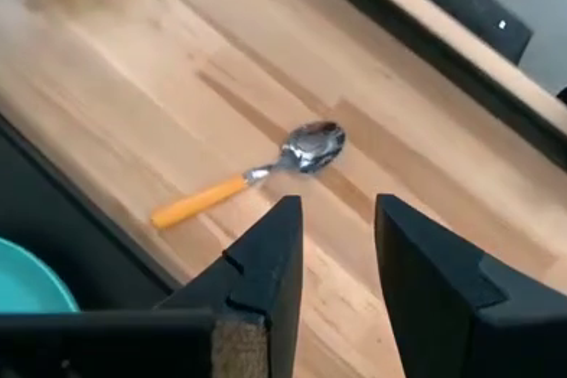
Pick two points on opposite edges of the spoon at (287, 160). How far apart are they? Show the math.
True size ≈ 15.4 cm
Edge pixels: (193, 215), (341, 130)
Apparent size = √((341 - 193)² + (215 - 130)²) = 171 px
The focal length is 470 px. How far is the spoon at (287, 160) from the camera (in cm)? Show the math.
Distance from the camera = focal length · true size / apparent size = 470 · 15.4 / 171 = 42.3 cm
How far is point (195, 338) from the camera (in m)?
0.034
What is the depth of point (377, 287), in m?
0.403
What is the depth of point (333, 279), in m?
0.408
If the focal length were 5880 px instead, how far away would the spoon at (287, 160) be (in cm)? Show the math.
Distance from the camera = focal length · true size / apparent size = 5880 · 15.4 / 171 = 529.5 cm
